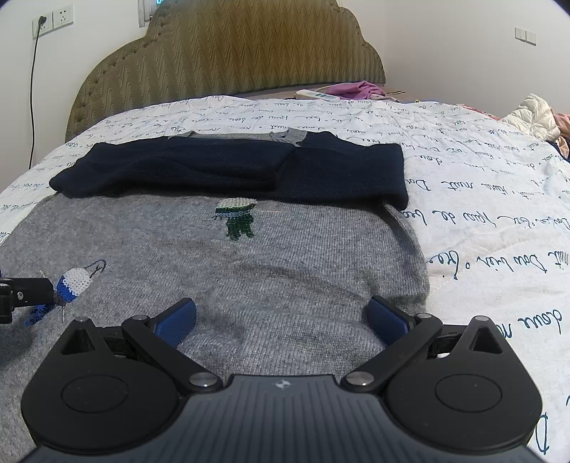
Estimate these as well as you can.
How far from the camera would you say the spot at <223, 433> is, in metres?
Roughly 0.039 metres.
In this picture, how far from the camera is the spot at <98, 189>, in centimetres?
Roughly 24.0 centimetres.
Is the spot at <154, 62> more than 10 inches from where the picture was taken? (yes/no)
Yes.
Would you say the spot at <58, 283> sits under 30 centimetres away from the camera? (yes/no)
Yes.
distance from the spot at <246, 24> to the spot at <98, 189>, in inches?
Roughly 44.7 inches.
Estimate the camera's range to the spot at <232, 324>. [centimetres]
Roughly 11.4 centimetres.
